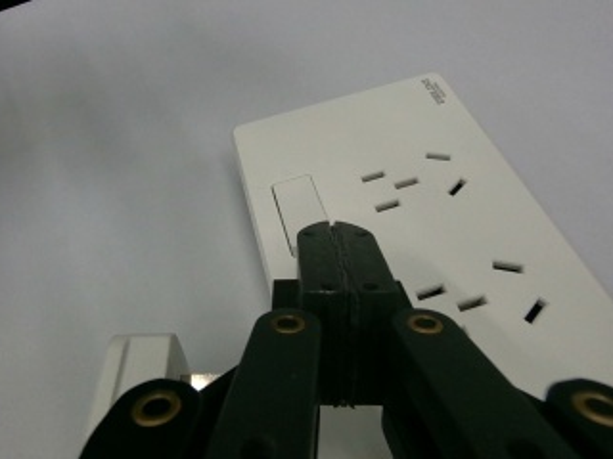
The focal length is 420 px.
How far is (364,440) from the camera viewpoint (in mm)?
94

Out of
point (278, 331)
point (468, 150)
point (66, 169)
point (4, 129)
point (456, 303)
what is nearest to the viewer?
point (278, 331)

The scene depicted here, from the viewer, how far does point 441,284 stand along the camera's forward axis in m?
0.12

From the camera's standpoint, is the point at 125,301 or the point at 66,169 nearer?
the point at 125,301

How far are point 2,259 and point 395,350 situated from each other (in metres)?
0.17

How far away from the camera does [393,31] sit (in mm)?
219

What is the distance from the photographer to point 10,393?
13.5cm

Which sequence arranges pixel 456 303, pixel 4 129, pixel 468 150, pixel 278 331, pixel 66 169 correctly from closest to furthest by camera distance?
1. pixel 278 331
2. pixel 456 303
3. pixel 468 150
4. pixel 66 169
5. pixel 4 129

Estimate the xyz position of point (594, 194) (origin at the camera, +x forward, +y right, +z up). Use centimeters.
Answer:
(15.4, 10.6, 1.3)

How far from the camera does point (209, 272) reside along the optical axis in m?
0.15

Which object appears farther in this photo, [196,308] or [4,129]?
[4,129]

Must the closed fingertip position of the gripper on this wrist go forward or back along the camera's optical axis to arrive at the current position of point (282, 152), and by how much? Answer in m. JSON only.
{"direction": "forward", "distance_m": 0.037}

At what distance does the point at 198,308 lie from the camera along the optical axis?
145 mm

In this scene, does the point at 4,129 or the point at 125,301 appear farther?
the point at 4,129

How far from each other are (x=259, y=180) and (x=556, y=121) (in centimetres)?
12.7

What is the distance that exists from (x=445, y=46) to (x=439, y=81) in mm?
61

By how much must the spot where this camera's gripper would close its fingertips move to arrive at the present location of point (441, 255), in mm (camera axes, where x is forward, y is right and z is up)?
(8, 33, 1)

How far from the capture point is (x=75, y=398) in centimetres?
13.2

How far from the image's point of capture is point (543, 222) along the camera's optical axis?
123 mm

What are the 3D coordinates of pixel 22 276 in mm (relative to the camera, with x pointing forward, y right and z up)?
(160, -112, -19)

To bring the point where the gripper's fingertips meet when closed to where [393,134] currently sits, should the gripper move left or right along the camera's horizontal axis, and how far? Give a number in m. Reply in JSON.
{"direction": "right", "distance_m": 0.025}

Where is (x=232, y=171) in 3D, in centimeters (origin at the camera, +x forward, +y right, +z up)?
(17.8, -3.2, 2.5)

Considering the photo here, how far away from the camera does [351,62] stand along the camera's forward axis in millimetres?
209

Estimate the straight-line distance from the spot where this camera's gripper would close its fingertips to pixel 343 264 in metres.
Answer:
0.03

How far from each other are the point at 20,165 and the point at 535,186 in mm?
226

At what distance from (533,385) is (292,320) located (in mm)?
67

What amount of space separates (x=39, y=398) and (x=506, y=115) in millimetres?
208
